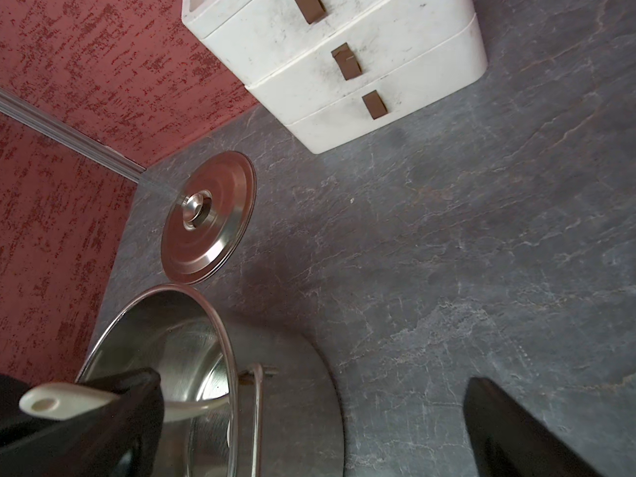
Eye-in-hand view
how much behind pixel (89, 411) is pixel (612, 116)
0.149 m
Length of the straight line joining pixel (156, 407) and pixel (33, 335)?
0.823 m
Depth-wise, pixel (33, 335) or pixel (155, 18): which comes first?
pixel (155, 18)
